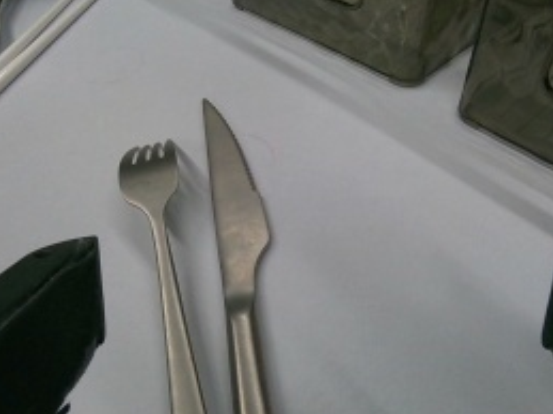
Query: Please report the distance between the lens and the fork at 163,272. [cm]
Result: 17.3 centimetres
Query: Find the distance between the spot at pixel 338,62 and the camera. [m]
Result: 0.254 metres
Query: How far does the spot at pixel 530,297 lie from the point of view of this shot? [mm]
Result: 157 millimetres
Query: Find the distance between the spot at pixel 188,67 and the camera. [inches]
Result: 10.5 inches
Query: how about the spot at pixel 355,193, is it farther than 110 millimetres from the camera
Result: yes
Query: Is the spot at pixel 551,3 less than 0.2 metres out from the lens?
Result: yes
